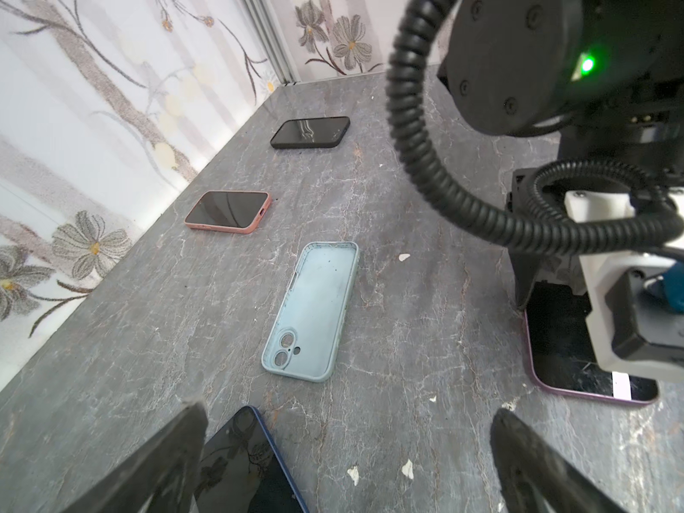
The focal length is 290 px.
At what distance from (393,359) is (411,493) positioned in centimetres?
8.8

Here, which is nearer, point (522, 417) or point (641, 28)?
point (641, 28)

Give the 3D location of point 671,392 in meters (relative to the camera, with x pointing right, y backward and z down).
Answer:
(0.217, -0.185, 0.084)

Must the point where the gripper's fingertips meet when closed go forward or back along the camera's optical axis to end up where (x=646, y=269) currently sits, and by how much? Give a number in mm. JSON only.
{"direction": "forward", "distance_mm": 24}

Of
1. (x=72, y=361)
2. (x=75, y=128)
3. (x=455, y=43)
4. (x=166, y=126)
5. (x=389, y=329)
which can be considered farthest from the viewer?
(x=166, y=126)

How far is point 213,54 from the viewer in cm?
64.0

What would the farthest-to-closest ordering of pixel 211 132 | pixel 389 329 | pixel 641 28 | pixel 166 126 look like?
1. pixel 211 132
2. pixel 166 126
3. pixel 389 329
4. pixel 641 28

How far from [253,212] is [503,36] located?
15.06 inches

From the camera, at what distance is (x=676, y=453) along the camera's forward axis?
0.555ft

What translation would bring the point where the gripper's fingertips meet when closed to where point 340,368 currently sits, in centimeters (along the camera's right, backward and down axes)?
(-0.2, -17.2, 4.7)

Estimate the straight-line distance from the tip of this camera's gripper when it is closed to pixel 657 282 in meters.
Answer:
0.137

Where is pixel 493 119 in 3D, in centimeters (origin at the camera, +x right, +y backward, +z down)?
(6.7, -12.4, -5.7)

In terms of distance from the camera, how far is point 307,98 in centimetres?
63.9

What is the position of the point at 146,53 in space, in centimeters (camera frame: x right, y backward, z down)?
(-36.3, -53.5, -35.3)

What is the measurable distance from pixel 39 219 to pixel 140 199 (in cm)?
14.1

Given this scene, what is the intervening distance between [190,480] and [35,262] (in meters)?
0.559

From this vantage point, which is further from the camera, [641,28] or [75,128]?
[75,128]

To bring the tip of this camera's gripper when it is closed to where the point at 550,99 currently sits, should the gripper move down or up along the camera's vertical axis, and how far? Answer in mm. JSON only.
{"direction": "up", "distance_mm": 103}

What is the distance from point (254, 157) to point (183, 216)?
16.3 cm

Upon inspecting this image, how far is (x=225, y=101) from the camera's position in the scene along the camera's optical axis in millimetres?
677

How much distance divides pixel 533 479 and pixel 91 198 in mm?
651

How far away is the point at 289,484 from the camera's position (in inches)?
8.67

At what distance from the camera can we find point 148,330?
1.237 ft

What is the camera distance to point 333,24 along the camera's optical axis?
65.5 cm

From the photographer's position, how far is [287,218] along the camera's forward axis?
1.367 ft

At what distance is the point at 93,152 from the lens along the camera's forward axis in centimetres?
49.0

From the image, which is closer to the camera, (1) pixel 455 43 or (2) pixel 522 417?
(1) pixel 455 43
